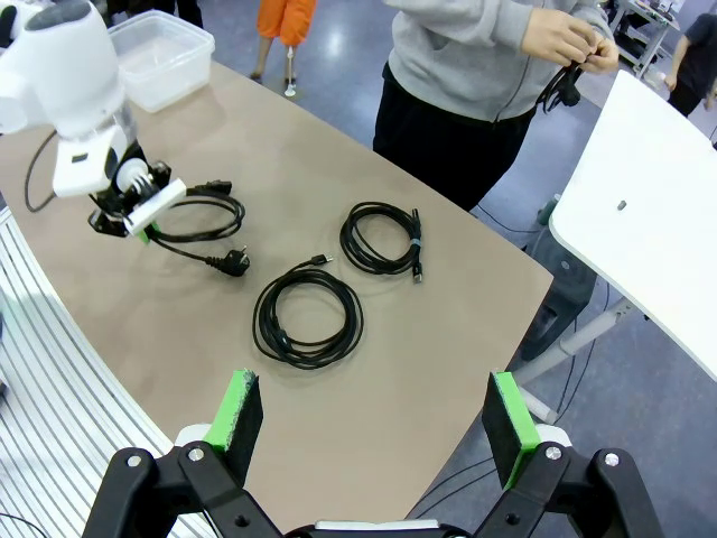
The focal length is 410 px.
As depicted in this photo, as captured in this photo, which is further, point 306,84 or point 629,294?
point 306,84

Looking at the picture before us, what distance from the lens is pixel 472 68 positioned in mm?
691

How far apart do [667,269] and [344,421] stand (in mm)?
777

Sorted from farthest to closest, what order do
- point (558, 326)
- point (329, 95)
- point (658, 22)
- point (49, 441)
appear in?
point (658, 22) → point (329, 95) → point (558, 326) → point (49, 441)

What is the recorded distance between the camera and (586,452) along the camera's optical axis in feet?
4.502

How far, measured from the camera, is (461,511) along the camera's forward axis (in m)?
1.273

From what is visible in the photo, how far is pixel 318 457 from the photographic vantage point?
481 millimetres

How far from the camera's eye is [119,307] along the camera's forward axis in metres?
0.539

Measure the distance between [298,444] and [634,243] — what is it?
790 millimetres

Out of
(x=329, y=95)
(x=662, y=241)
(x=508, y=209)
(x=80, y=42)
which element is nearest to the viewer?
(x=80, y=42)

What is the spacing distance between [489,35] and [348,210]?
0.375 metres

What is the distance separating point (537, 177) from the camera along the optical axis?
210.1cm

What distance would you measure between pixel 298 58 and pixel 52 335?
7.997ft

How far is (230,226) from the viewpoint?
620 mm

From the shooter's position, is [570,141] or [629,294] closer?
[629,294]

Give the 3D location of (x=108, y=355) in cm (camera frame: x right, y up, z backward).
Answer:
(-36.3, -11.3, -50.1)

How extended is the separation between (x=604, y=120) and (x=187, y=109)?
3.709 ft

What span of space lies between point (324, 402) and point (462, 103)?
64.3cm

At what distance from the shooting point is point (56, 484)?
0.398 m

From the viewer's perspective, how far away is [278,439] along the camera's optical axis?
0.485 meters

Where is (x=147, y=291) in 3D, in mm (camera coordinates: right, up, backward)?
(-321, -21, -558)

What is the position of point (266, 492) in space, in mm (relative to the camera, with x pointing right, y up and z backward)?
(-116, -268, -449)
